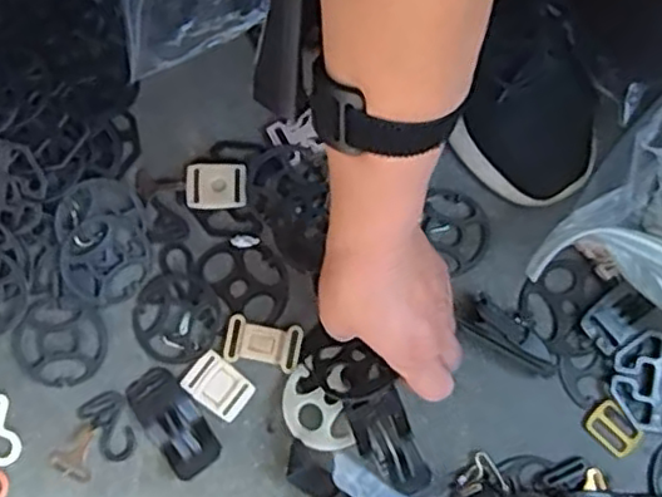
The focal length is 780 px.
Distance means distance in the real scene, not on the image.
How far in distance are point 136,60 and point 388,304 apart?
0.854 feet

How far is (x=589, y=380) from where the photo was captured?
51.8 cm

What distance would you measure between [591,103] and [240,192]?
0.790 feet

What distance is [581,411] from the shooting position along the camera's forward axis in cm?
51.5

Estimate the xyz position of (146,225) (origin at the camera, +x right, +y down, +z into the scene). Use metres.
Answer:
(-0.126, -0.016, 0.528)

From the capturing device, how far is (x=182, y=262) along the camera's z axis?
527 mm

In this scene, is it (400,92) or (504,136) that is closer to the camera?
(400,92)

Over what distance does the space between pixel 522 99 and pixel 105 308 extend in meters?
0.302

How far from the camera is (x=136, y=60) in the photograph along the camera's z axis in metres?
0.545

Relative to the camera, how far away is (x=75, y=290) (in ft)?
1.685

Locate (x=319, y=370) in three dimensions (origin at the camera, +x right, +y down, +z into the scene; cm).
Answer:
(-0.8, 7.8, 50.0)

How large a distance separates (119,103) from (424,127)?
0.921 feet

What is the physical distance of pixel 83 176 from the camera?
51.8 centimetres

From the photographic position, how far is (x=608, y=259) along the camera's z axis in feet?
1.714

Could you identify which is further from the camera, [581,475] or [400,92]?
[581,475]

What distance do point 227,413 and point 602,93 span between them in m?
0.320

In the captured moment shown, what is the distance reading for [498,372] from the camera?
0.523m

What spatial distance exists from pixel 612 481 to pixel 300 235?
0.255 meters

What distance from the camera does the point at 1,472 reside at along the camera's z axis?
1.642 ft

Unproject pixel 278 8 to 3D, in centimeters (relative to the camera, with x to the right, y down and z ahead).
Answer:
(-2.4, -11.3, 36.5)
